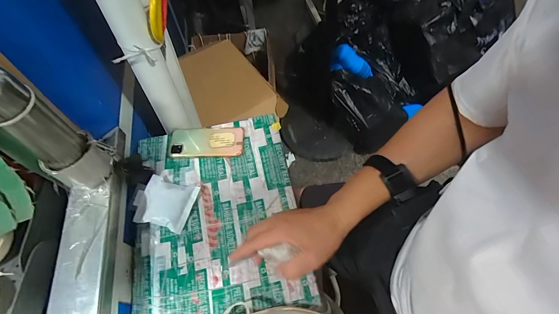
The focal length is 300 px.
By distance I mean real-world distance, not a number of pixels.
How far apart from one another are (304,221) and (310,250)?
4.0cm

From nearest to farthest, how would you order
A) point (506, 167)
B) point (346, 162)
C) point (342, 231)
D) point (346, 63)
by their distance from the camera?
point (506, 167)
point (342, 231)
point (346, 63)
point (346, 162)

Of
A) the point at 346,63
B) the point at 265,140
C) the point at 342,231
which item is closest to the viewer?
the point at 342,231

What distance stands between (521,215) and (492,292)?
0.081 metres

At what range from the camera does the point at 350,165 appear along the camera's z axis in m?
1.422

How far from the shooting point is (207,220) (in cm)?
58.1

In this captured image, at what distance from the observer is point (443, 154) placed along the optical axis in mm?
410

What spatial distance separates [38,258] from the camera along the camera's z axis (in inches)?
19.52

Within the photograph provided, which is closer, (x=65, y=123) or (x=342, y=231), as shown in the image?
(x=342, y=231)

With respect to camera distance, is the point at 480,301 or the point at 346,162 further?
the point at 346,162

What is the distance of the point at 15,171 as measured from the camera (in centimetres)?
48.0

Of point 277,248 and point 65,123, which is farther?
point 65,123

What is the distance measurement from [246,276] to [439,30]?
3.897 ft

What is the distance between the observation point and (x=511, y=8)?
1179 mm

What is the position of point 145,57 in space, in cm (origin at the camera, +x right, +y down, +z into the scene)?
(-24.0, -17.8, 53.4)

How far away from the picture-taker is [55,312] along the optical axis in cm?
43.2

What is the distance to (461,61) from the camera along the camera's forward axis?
1273 mm

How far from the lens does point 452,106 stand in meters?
0.396

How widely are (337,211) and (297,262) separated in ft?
0.303

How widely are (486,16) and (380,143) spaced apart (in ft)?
2.091

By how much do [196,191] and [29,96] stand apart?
0.996 ft

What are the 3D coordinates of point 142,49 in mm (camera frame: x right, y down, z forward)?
(-240, -188, 521)

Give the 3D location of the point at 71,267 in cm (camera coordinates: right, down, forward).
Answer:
(-32.6, 17.3, 46.7)
